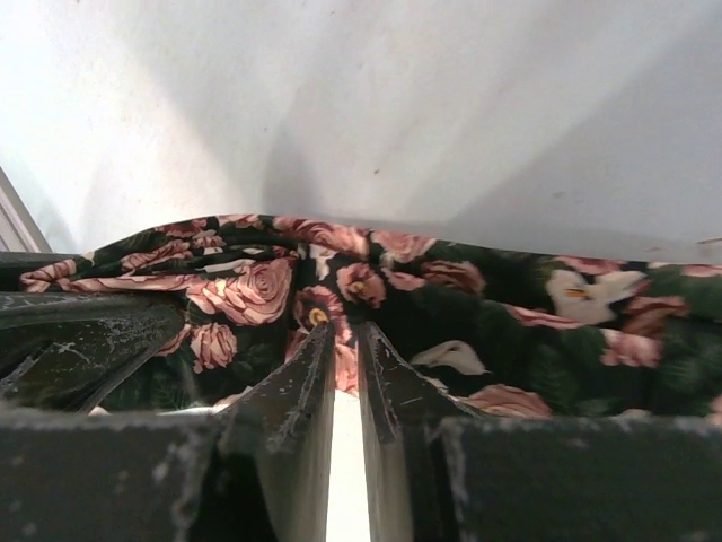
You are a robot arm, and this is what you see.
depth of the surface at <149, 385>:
14.2 cm
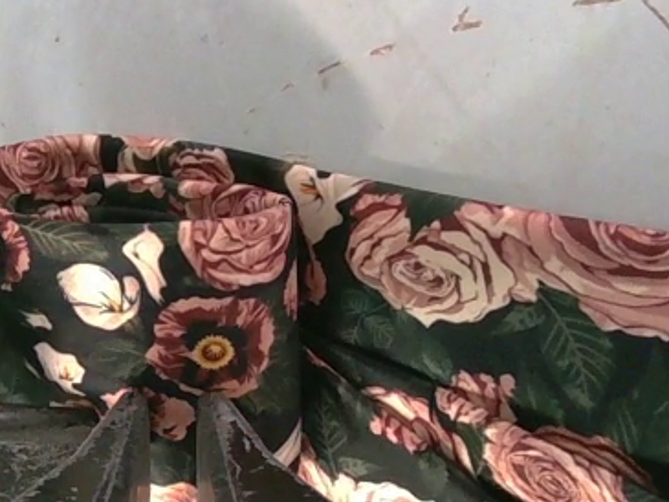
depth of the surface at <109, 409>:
13.1 cm
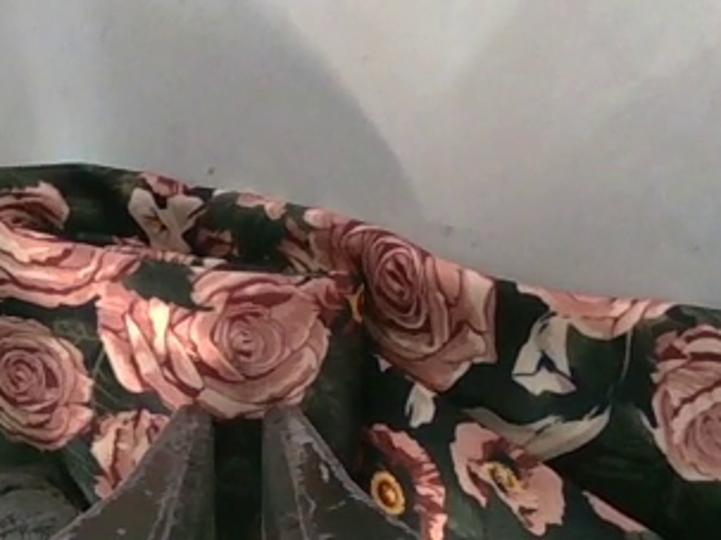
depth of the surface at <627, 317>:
12.4 cm
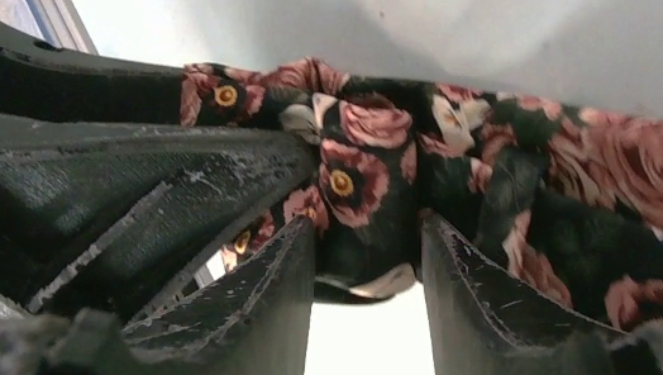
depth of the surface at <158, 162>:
13.8 cm
